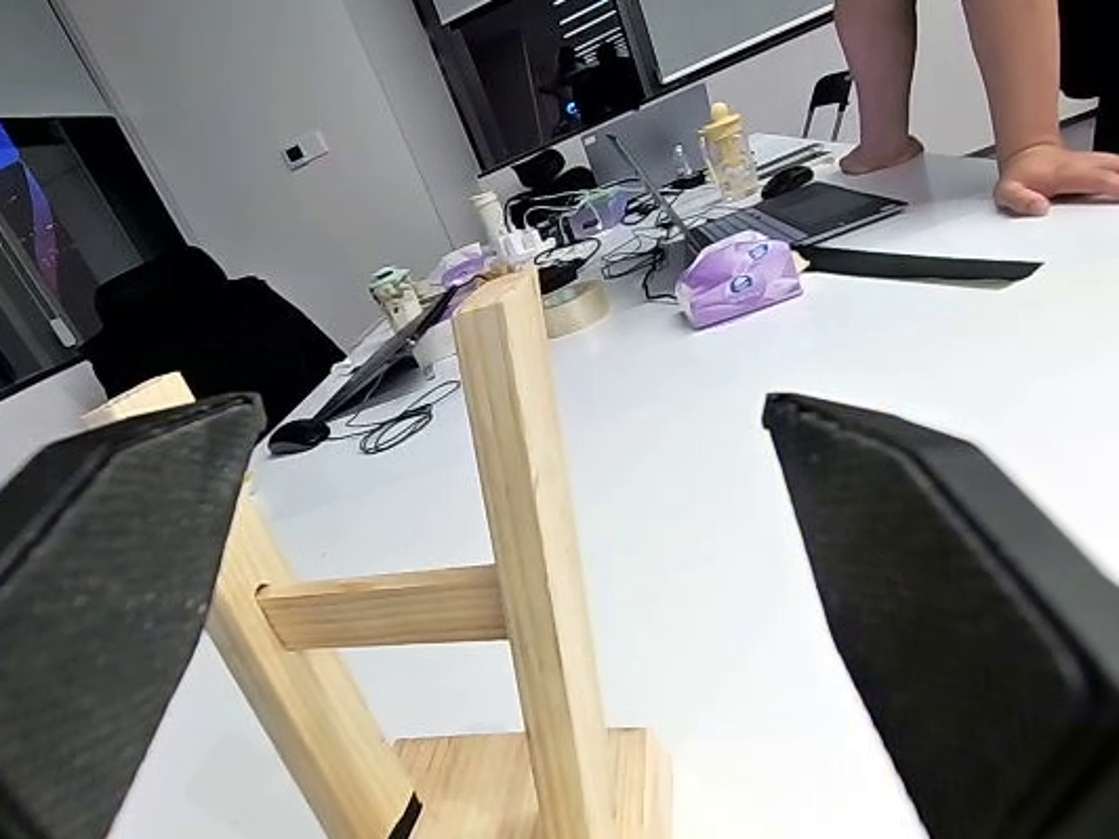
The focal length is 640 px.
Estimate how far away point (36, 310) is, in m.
1.801
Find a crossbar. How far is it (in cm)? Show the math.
Location: (377, 604)
Endpoints: (377, 576), (384, 647)
Size in the image = √((384 - 377)² + (647 - 576)²) = 71 px
Real size ≈ 2.3 cm
Distance from the camera = focal length × real size / size in the image = 640 × 2.3 / 71 = 20.7 cm
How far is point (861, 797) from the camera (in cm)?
23.5
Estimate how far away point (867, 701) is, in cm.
7.5
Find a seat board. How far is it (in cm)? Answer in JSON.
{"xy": [507, 783], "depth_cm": 26.7}
